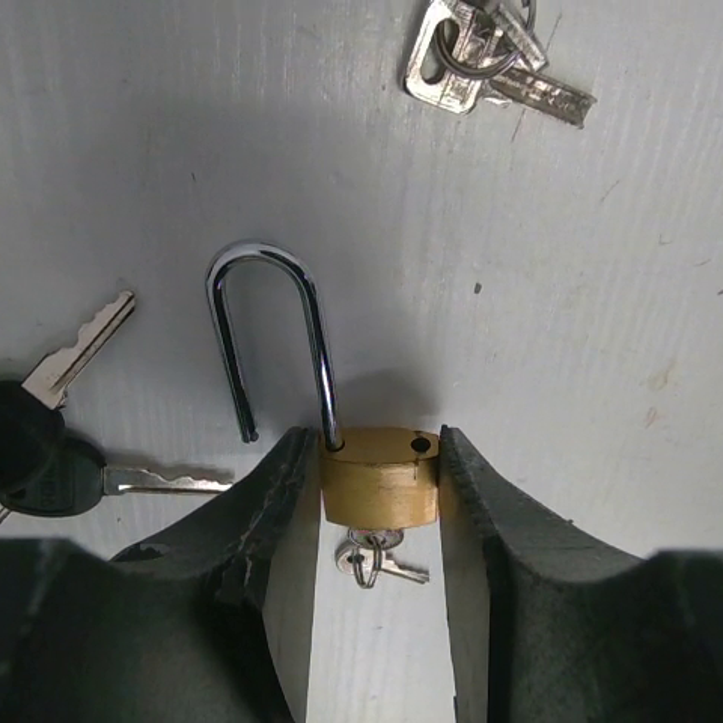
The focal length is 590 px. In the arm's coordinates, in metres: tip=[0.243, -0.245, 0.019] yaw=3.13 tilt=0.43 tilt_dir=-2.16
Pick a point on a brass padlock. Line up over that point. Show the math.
Brass padlock: at (378, 470)
Spot straight below the gripper: (382, 439)
Gap right in the picture ≈ -0.003 m
Gap up in the picture ≈ -0.002 m
Picture right, in the arm's axes = (cos(yaw), sin(yaw)) = (cos(3.13), sin(3.13)) = (-1.000, 0.012)
Picture up, in the arm's axes = (-sin(yaw), cos(yaw)) = (-0.012, -1.000)
Move = gap right × picture right + gap up × picture up = -0.003 × (-1.000, 0.012) + (-0.002) × (-0.012, -1.000) = (0.003, 0.002) m
Target = tip + move = (0.243, -0.245) + (0.003, 0.002) = (0.246, -0.243) m
Length of the move = √(0.003² + 0.002²) = 0.004 m
Lined up before moving (within 0.02 m)? 0.004 < 0.02, so yes
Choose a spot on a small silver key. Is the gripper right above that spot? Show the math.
Small silver key: at (47, 383)
Spot straight below the gripper: (382, 439)
Gap right in the picture ≈ -0.074 m
Gap up in the picture ≈ 0.023 m
Picture right, in the arm's axes = (cos(yaw), sin(yaw)) = (cos(3.13), sin(3.13)) = (-1.000, 0.012)
Picture up, in the arm's axes = (-sin(yaw), cos(yaw)) = (-0.012, -1.000)
Move = gap right × picture right + gap up × picture up = -0.074 × (-1.000, 0.012) + 0.023 × (-0.012, -1.000) = (0.074, -0.024) m
Target = tip + move = (0.243, -0.245) + (0.074, -0.024) = (0.317, -0.269) m
Length of the move = √(0.074² + (-0.024)²) = 0.078 m
Lined up (within 0.02 m)? 0.078 ≥ 0.02, so no
